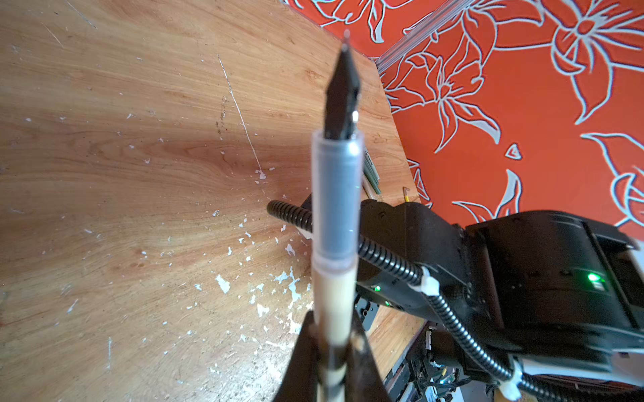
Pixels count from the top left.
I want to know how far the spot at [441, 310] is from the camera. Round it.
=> Roughly 0.12 m from the viewpoint.
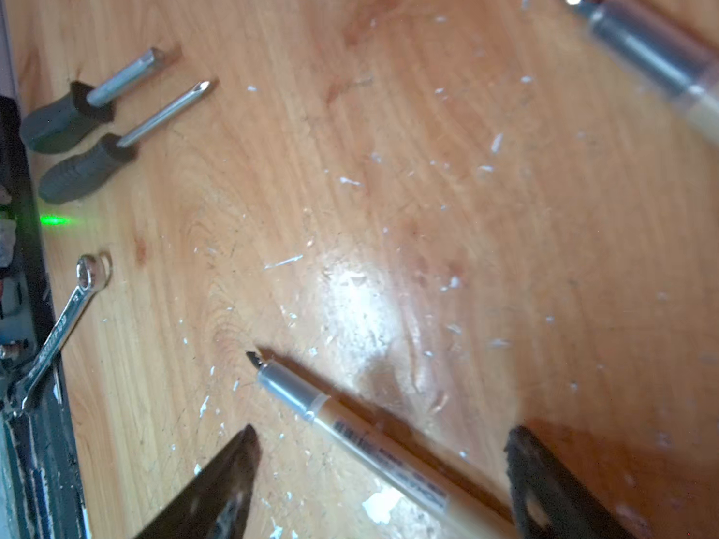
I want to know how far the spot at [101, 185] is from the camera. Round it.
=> Roughly 0.22 m from the viewpoint.
